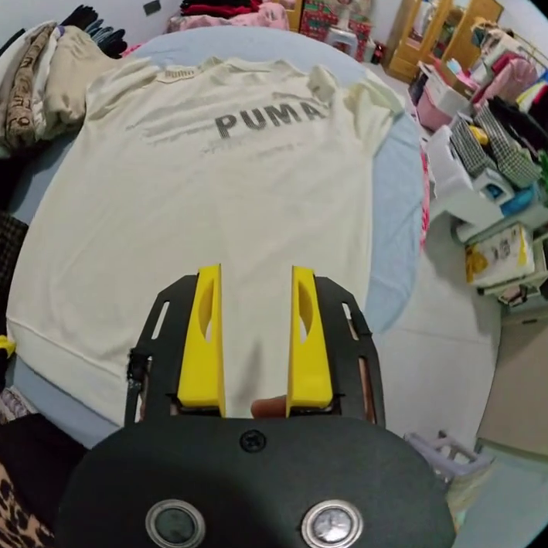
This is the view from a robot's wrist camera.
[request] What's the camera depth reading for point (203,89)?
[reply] 0.377 metres
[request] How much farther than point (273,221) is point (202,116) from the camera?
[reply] 0.049 metres
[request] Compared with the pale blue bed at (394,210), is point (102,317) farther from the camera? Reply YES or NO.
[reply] NO
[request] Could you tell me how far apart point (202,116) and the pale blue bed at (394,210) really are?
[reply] 0.401 metres
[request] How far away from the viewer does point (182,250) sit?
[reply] 0.280 metres
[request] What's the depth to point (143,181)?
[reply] 0.304 metres
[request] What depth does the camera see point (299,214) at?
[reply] 0.307 metres
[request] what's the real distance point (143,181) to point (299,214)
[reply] 0.266 metres
